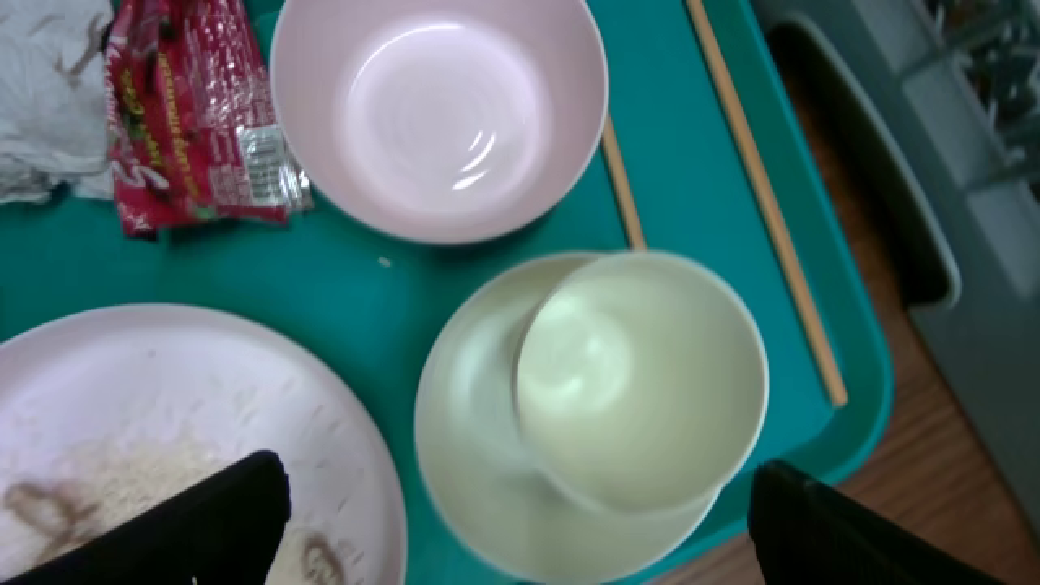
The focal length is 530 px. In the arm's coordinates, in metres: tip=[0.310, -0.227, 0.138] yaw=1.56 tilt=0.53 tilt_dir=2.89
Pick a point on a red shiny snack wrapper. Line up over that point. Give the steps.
Red shiny snack wrapper: pixel (203, 164)
Where the gripper would land: (480, 400)
Offset right in the image ~ -0.107 m
Offset up in the image ~ 0.087 m
Image right, in the arm's axes = (cos(yaw), sin(yaw)) = (cos(1.56), sin(1.56)) = (0.011, 1.000)
Image up, in the arm's axes = (-sin(yaw), cos(yaw)) = (-1.000, 0.011)
Move = offset right * image right + offset up * image up = -0.107 * (0.011, 1.000) + 0.087 * (-1.000, 0.011) = (-0.088, -0.106) m
New position = tip + move = (0.310, -0.227) + (-0.088, -0.106) = (0.222, -0.333) m
Distance to move = sqrt((-0.088)**2 + (-0.106)**2) = 0.138 m
Lined up before moving (within 0.02 m)? 0.138 >= 0.02, so no
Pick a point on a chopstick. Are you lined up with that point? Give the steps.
Chopstick: pixel (709, 43)
Where the gripper would land: (480, 400)
Offset right in the image ~ 0.106 m
Offset up in the image ~ 0.161 m
Image right, in the arm's axes = (cos(yaw), sin(yaw)) = (cos(1.56), sin(1.56)) = (0.011, 1.000)
Image up, in the arm's axes = (-sin(yaw), cos(yaw)) = (-1.000, 0.011)
Move = offset right * image right + offset up * image up = 0.106 * (0.011, 1.000) + 0.161 * (-1.000, 0.011) = (-0.160, 0.108) m
New position = tip + move = (0.310, -0.227) + (-0.160, 0.108) = (0.150, -0.119) m
Distance to move = sqrt((-0.160)**2 + 0.108**2) = 0.193 m
Lined up (within 0.02 m)? 0.193 >= 0.02, so no
